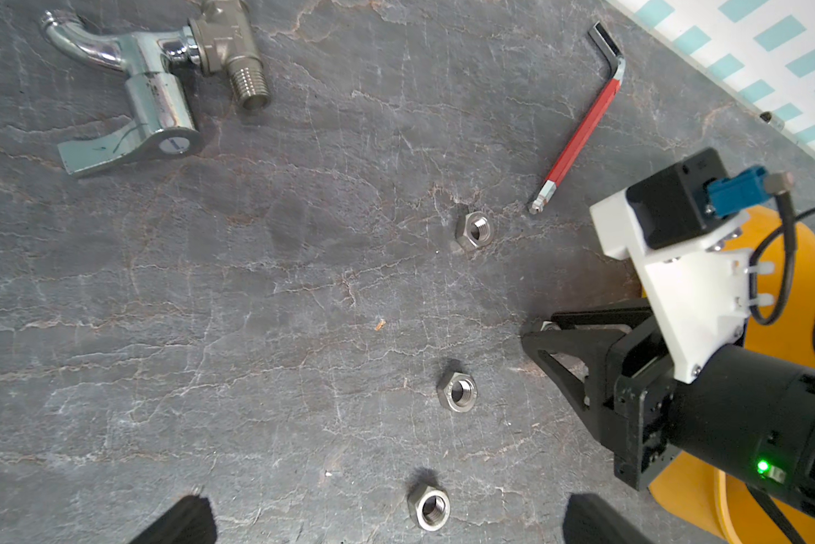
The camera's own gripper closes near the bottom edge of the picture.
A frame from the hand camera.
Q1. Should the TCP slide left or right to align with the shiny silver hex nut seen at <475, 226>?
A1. Right.

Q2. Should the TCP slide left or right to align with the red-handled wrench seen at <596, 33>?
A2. Right.

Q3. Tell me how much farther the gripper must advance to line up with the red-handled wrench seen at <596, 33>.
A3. Approx. 0.335 m.

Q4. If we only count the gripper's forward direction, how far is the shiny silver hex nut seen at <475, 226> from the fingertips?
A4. Approx. 0.201 m.

